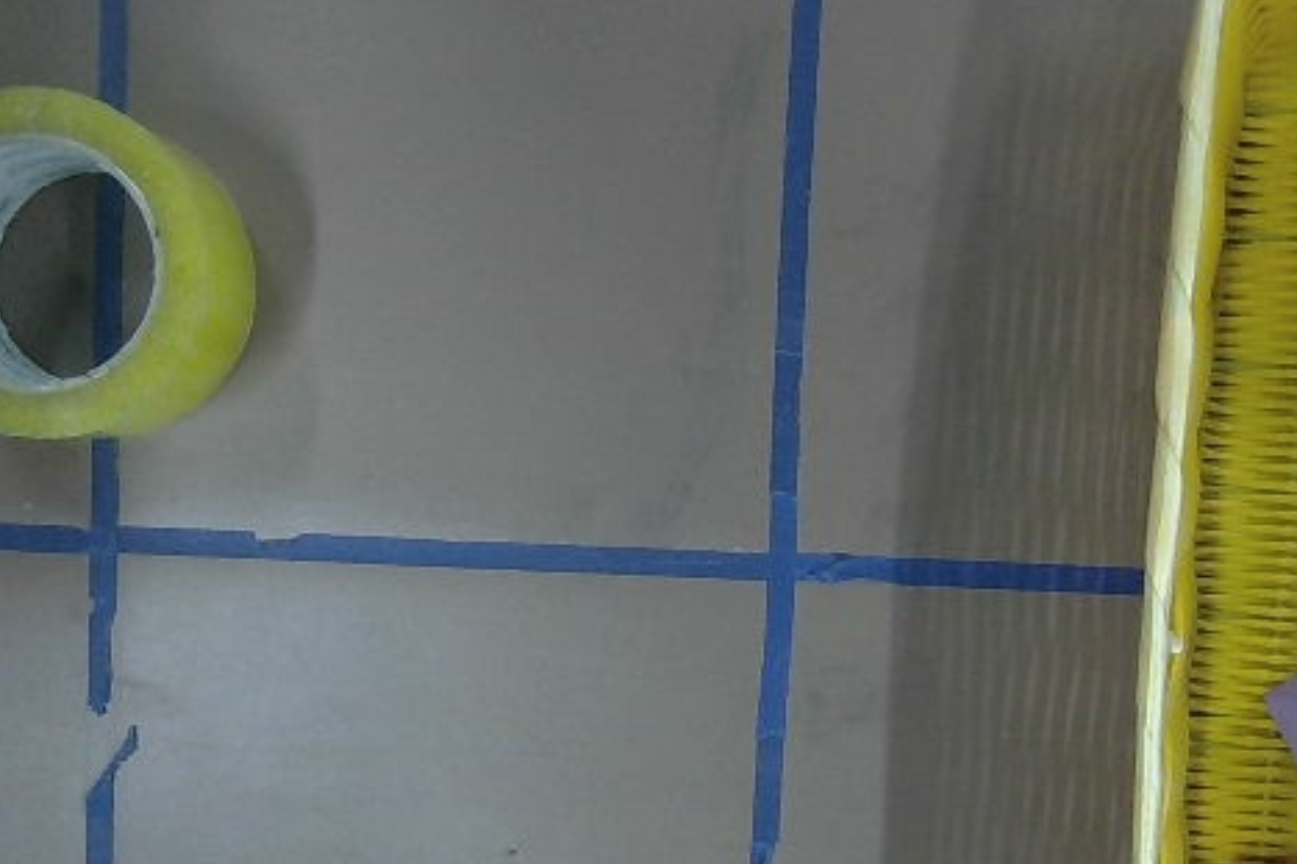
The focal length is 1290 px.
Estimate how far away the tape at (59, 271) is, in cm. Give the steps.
Actual span ≈ 10.9 cm
Endpoints: (59, 90), (59, 437)
Span in the image = 437 - 90 = 347 px
Depth = focal length × actual span / span in the image = 1290 × 10.9 / 347 = 40.5 cm
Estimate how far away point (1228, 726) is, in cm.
45.0
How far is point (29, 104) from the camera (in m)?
0.404
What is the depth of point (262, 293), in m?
0.454
